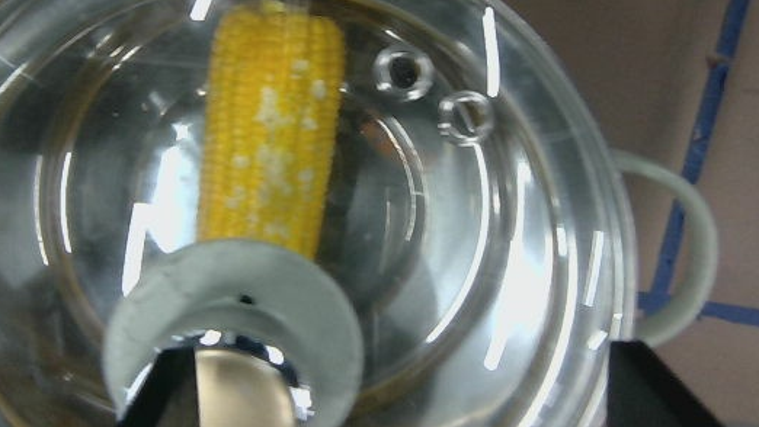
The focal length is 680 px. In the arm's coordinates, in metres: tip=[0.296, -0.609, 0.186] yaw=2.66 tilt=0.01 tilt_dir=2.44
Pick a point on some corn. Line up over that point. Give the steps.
Corn: at (278, 55)
Spot straight below the gripper: (371, 208)
Gap right in the image ≈ -0.034 m
Gap up in the image ≈ 0.069 m
Image right, in the arm's axes = (cos(yaw), sin(yaw)) = (cos(2.66), sin(2.66)) = (-0.886, 0.463)
Image up, in the arm's axes = (-sin(yaw), cos(yaw)) = (-0.463, -0.886)
Move = gap right · image right + gap up · image up = -0.034 · (-0.886, 0.463) + 0.069 · (-0.463, -0.886) = (-0.002, -0.077) m
New position = tip + move = (0.296, -0.609) + (-0.002, -0.077) = (0.294, -0.686) m
Distance to move = √((-0.002)² + (-0.077)²) = 0.077 m
Already lined up (within 0.02 m)? 0.077 ≥ 0.02, so no
